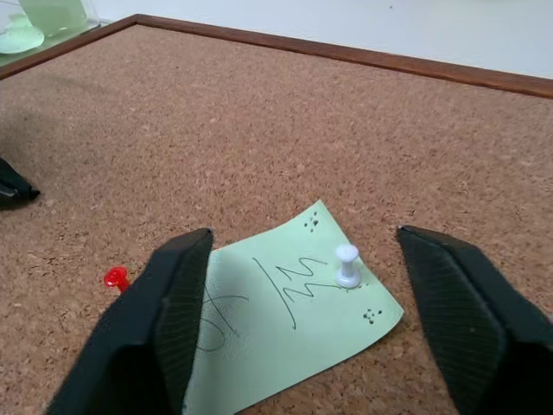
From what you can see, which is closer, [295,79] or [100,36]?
[295,79]

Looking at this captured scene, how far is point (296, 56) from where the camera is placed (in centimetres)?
22.9

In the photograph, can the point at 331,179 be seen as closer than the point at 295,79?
Yes

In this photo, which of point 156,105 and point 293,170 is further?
point 156,105

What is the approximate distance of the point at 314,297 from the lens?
10.2cm

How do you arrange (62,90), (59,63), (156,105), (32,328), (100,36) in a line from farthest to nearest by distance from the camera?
(100,36), (59,63), (62,90), (156,105), (32,328)

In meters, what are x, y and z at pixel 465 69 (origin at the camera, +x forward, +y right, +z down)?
(0.195, 0.112, -0.081)

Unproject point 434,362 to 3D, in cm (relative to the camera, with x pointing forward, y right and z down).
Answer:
(8.7, 4.2, 4.0)

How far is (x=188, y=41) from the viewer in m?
0.266

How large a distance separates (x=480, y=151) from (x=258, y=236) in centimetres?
10.4

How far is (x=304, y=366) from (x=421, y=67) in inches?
7.32

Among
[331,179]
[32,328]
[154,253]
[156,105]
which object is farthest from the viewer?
[156,105]

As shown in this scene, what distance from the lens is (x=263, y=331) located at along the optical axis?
9.6cm

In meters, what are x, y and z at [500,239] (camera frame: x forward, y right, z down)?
(0.113, 0.077, 0.010)

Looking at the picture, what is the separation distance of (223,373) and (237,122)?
123 millimetres

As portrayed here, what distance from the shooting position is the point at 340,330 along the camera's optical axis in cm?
9.4

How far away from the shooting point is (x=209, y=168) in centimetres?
15.0

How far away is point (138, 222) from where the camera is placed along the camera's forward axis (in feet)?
0.428

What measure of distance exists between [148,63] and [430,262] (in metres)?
0.233

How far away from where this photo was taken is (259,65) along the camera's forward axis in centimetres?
22.3

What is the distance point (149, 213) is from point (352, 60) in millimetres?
160

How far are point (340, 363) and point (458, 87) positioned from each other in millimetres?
167

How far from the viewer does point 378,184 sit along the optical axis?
0.135 meters
